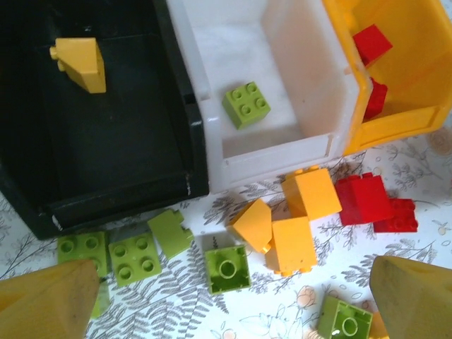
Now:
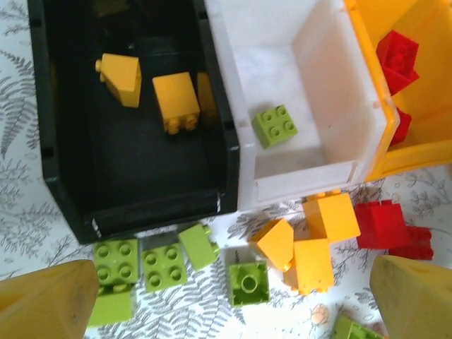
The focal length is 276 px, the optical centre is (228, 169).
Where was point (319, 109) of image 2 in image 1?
[292, 84]
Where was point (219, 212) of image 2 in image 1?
[189, 195]
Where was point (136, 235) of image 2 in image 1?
[105, 228]
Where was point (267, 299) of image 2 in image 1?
[247, 284]
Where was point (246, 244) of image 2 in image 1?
[224, 229]
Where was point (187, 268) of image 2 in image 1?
[162, 259]
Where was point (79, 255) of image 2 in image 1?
[43, 253]
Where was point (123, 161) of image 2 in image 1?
[86, 151]
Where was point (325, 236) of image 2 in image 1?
[305, 214]
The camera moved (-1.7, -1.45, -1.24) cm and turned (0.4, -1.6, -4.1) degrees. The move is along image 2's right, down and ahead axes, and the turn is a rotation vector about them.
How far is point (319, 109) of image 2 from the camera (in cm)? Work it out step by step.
Match in image 1: (292, 84)
Lens distortion: small
Without the rotation = (292, 84) rotated by (-0.4, 1.6, 4.1) degrees = (306, 91)
Parallax in y = 91 − 109 = -18 px
Pixels from centre = 91 − 169 = -78 px
Depth = (focal length × move down − pixels from centre × move ahead) / parallax = (276 × (-1.45) − (-78) × (-1.24)) / (-18) = (-400.2 − 96.72) / (-18) = -496.92 / (-18) = 27.6 cm
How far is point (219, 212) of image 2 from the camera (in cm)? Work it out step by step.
Match in image 1: (189, 195)
Lens distortion: small
Without the rotation = (189, 195) rotated by (-0.4, 1.6, 4.1) degrees = (195, 194)
Parallax in x = 195 − 219 = -24 px
Pixels from centre = 195 − 228 = -33 px
Depth = (focal length × move right − pixels from centre × move ahead) / parallax = (276 × (-1.7) − (-33) × (-1.24)) / (-24) = (-469.2 − 40.92) / (-24) = -510.12 / (-24) = 21.3 cm
